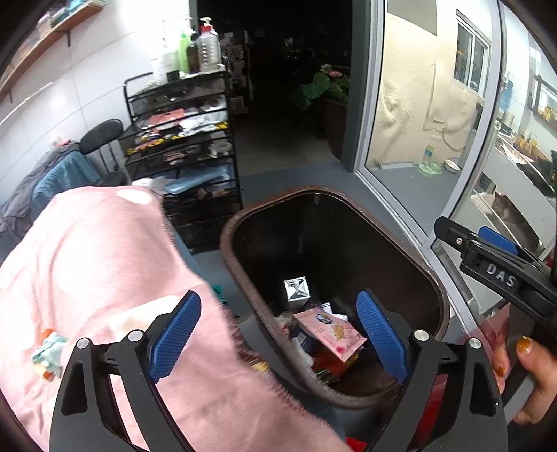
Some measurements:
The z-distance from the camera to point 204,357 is 12.9 centimetres.
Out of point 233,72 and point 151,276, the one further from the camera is point 233,72.
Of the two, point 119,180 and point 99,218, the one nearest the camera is point 99,218.
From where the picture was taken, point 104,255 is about 17.6 centimetres away.
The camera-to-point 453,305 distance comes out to 77.0 centimetres.
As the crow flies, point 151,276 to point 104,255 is 6.5 centimetres.
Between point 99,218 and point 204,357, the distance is 23.6 centimetres.
